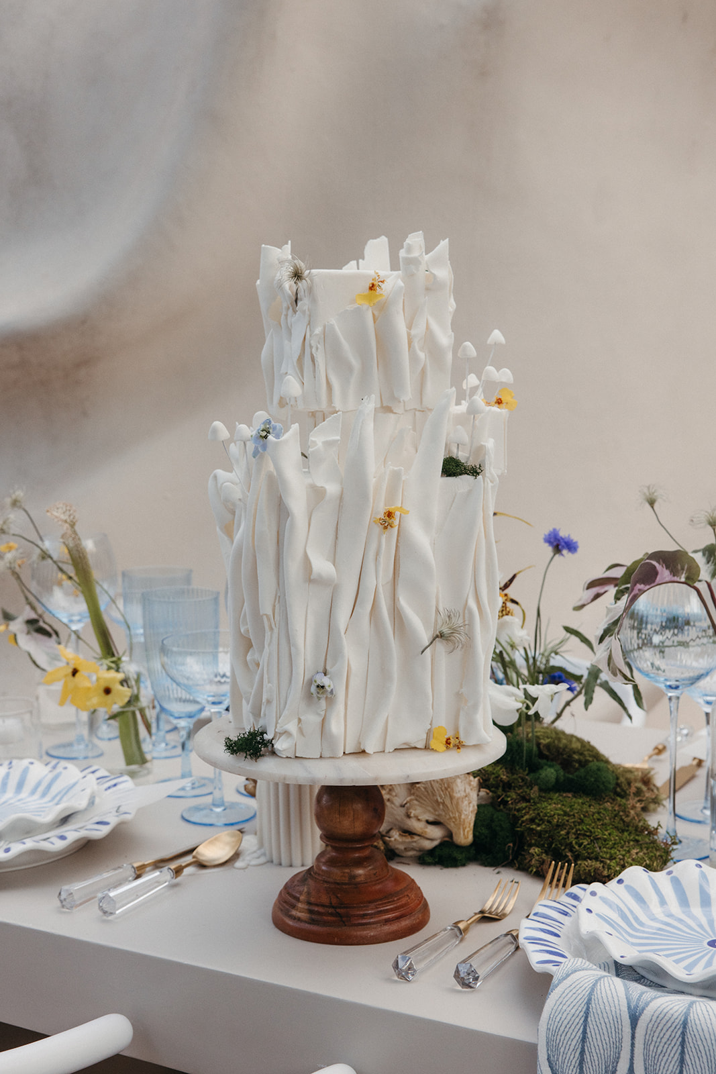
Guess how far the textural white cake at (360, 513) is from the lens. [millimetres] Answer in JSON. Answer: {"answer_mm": 1137}
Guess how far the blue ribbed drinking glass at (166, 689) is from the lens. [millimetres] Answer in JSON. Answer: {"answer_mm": 1493}
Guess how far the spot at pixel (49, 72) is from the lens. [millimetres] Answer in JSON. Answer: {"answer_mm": 2090}
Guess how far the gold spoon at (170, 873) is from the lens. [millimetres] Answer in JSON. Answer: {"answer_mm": 1274}
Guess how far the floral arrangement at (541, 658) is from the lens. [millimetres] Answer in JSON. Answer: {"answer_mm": 1490}
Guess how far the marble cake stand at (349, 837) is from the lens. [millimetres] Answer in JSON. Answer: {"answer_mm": 1198}
